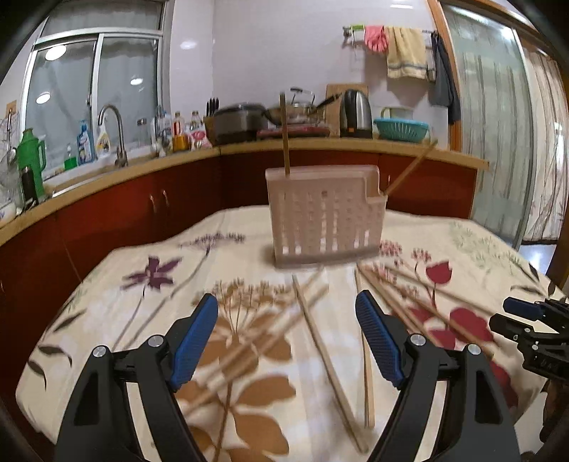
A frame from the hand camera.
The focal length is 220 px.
Who is nearer to the camera, the teal bowl at x=401, y=130 or the dark cooker at x=242, y=123?
the teal bowl
Which is closer: the pale plastic basket at x=325, y=217, the spot at pixel x=197, y=63?
the pale plastic basket at x=325, y=217
For this image, determine the depth of the shiny kettle at x=356, y=114.
29.5 inches
From the teal bowl at x=401, y=130, how far is the sink tap at x=122, y=141?
55.0 inches
Please tell me the depth of the spot at pixel x=168, y=124 as seen from the camera.
41.7 inches
Which is at a greater distance from the camera, the long kitchen counter at x=320, y=146 or the spot at pixel x=389, y=289?
the long kitchen counter at x=320, y=146
how much deeper in the frame is the spot at pixel x=319, y=98 than the sink tap at x=122, y=141
12.0 inches
